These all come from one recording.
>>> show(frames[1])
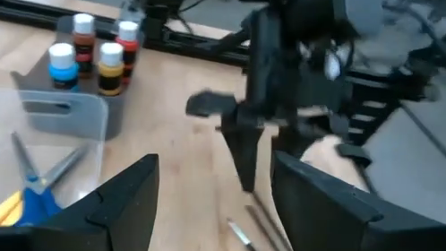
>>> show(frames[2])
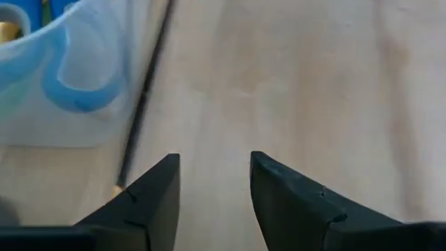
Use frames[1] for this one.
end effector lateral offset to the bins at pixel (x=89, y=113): Left by 12.7 cm
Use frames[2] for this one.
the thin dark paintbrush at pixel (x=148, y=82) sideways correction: Left by 3.2 cm
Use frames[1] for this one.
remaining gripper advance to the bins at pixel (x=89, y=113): 23.2 cm
